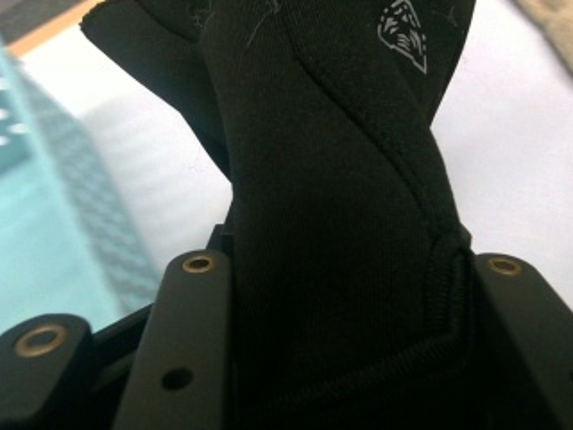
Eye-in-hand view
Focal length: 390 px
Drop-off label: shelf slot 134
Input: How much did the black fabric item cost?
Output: Can't tell from the photo
Input: Please tell me the depth of pixel <444, 271> as seen from the camera.
Output: 7.3 centimeters
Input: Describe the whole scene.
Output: A dark gripper is holding or reaching around a piece of black fabric with stitched seams and a small pale printed mark. The fabric is above a white surface, with a light blue object that has a patterned side on the left. A bit of something tan shows in the top right corner.
Input: Where along the depth axis is the point @ <328, 206>, counting from the camera?
Output: 7.7 centimeters
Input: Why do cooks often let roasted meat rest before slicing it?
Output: Resting helps the meat keep more of its juices when it is cut.
Input: Camera distance of pixel <409, 278>?
Output: 7.3 centimeters
Input: What's the depth of pixel <94, 49> in this frame?
Output: 28.9 centimeters
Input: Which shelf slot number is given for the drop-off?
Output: The drop-off is shelf slot 134.
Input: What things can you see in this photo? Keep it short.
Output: Black stitched fabric, dark gripper fingers, a light blue item, a white surface
